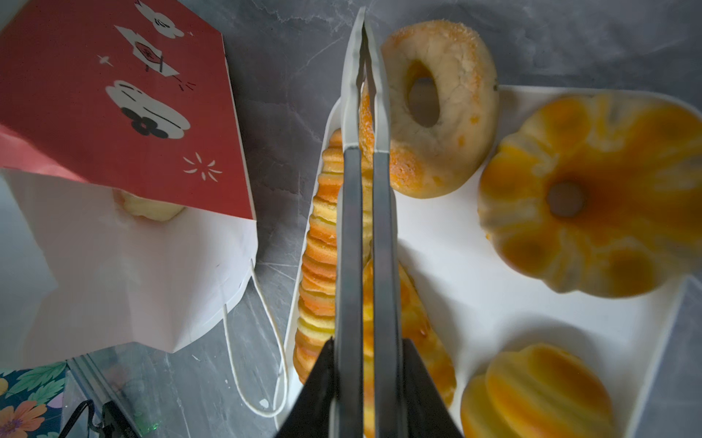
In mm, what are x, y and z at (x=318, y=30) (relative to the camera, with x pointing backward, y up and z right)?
(-227, 158, -45)

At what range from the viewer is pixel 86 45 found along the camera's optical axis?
0.458 feet

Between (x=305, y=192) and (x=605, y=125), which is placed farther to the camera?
(x=305, y=192)

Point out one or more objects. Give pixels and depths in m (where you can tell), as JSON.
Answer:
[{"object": "white cord handle", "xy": [230, 352]}, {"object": "pumpkin bun", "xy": [592, 197], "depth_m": 0.122}, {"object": "ring", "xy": [437, 110]}, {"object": "loaf", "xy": [319, 246], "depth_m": 0.181}, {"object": "small croissant", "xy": [532, 394], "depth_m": 0.120}]

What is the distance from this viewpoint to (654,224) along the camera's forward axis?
0.317 feet

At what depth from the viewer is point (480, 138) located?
0.129 meters

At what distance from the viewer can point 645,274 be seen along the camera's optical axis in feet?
0.315

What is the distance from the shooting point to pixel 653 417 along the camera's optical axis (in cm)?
12.7

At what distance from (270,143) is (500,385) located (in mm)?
261

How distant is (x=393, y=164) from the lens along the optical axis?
14.0 cm

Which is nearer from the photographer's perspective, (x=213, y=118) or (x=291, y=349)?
(x=213, y=118)

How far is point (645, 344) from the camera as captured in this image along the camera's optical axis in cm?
12.2

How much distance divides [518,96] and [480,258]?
96 mm

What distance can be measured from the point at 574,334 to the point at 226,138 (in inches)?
9.80

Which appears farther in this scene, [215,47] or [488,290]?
[215,47]

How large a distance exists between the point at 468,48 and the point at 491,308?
0.471 ft

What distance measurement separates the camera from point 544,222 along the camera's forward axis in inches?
4.46

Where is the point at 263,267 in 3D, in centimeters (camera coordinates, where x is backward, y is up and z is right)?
(-25.9, -5.5, -10.9)
